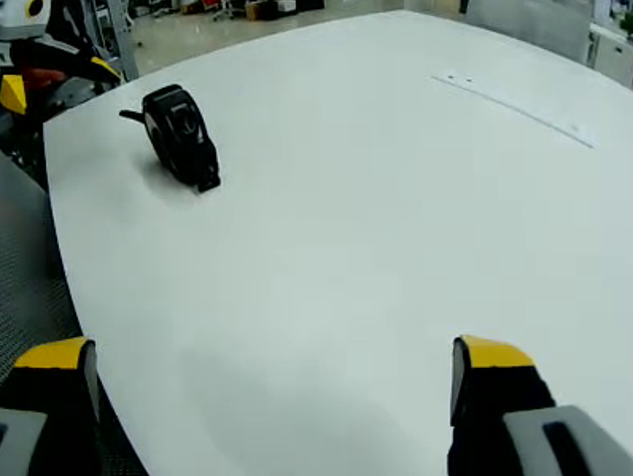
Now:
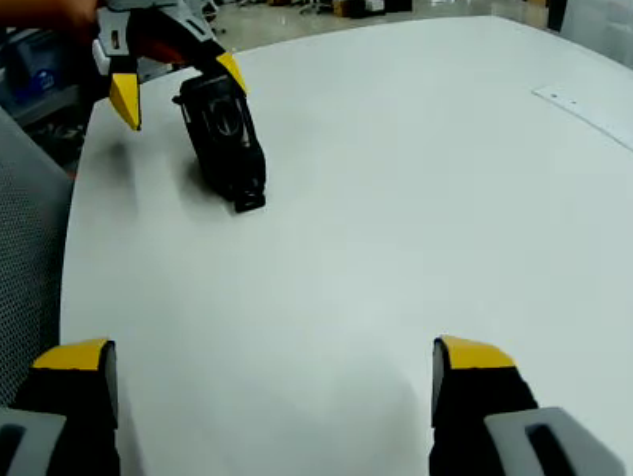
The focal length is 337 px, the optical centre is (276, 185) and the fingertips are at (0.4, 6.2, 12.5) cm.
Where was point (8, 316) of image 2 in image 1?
[14, 317]
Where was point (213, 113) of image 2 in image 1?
[176, 118]
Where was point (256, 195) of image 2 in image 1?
[212, 177]
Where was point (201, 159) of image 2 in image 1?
[162, 156]
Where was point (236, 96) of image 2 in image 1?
[190, 103]
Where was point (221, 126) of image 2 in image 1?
[184, 127]
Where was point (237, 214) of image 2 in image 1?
[200, 193]
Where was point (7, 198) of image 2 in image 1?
out of view
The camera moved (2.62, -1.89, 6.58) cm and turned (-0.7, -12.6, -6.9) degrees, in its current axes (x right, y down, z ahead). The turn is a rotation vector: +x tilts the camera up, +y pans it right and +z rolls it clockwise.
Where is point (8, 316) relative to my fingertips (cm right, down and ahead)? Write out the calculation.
Match in image 1: (14, 317)
Lens distortion: too large to triangulate
Depth by eye ≈ 15.9 cm
Right of the camera ≈ -17.8 cm
Down from the camera ≈ 8.6 cm
From the fingertips = (right, down, depth) − fingertips = (-17.8, 8.6, 15.9) − (0.4, 6.2, 12.5) = (-18.2, 2.4, 3.4) cm
Would closing now pinch that exact spot? no
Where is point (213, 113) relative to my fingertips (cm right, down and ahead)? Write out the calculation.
Match in image 1: (176, 118)
Lens distortion: too large to triangulate
Depth by eye ≈ 23.1 cm
Right of the camera ≈ -4.4 cm
Down from the camera ≈ -5.1 cm
From the fingertips = (right, down, depth) − fingertips = (-4.4, -5.1, 23.1) − (0.4, 6.2, 12.5) = (-4.8, -11.3, 10.6) cm
Would closing now pinch that exact spot? no
